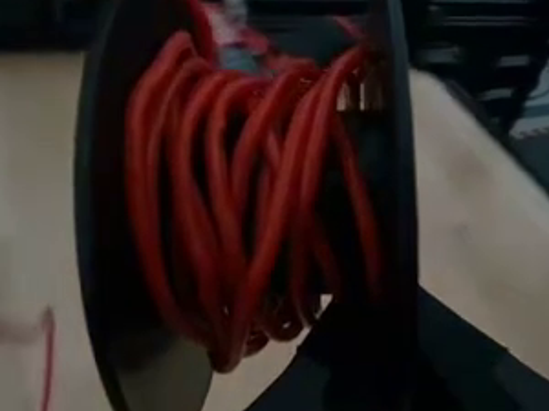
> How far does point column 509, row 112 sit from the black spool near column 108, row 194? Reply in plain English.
As the crow flies, the black spool near column 108, row 194 to point column 509, row 112 is 72.7 centimetres.
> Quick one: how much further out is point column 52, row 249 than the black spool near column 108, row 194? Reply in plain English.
In this image, point column 52, row 249 is behind the black spool near column 108, row 194 by roughly 25.2 centimetres.
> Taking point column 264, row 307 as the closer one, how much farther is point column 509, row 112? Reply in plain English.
The depth of point column 509, row 112 exceeds that of point column 264, row 307 by 63.6 centimetres.
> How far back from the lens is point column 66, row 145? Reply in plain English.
Point column 66, row 145 has a depth from the camera of 41.6 centimetres.
